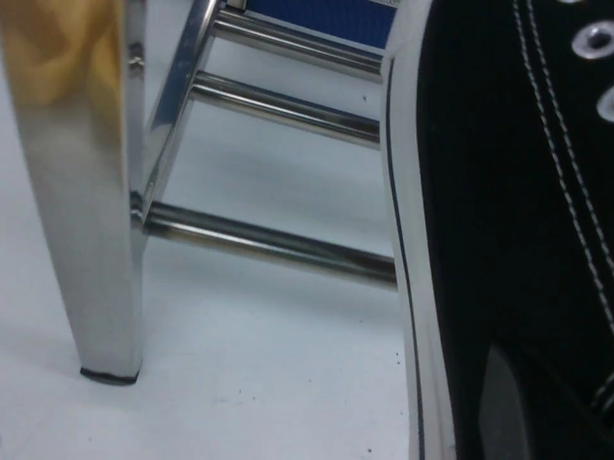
1. checking depth order, the point at (x=593, y=418) or the point at (x=256, y=105) nearer the camera?
A) the point at (x=593, y=418) B) the point at (x=256, y=105)
A)
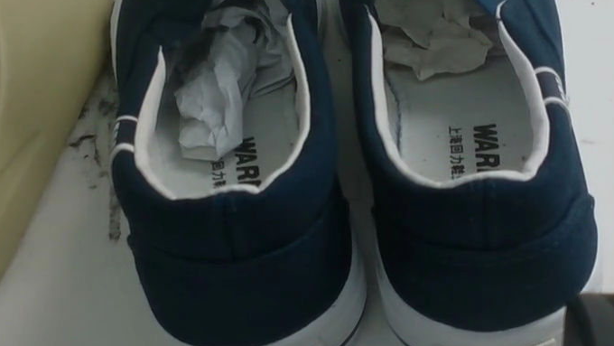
2. checking depth order, the point at (x=531, y=300) or the point at (x=12, y=239) nearer the camera?
A) the point at (x=531, y=300) B) the point at (x=12, y=239)
A)
